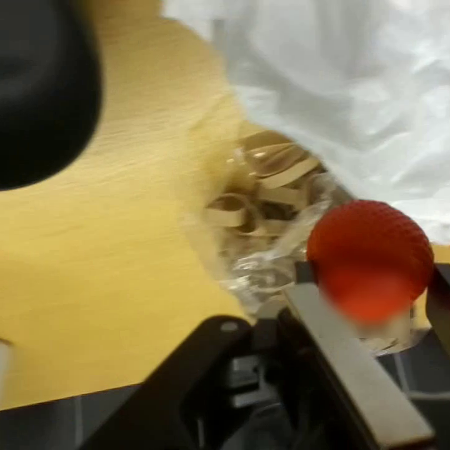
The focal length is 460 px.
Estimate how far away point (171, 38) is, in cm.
28.8
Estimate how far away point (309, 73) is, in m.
0.20
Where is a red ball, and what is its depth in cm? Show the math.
Position in the image: (368, 247)
Edges: (345, 205), (398, 312)
Span in pixels = sqrt((398 - 345)^2 + (312 - 205)^2) = 119 px
Real span: about 4.2 cm
Depth = focal length * real span / span in pixels = 460 * 4.2 / 119 = 16.2 cm
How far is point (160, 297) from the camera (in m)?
0.50
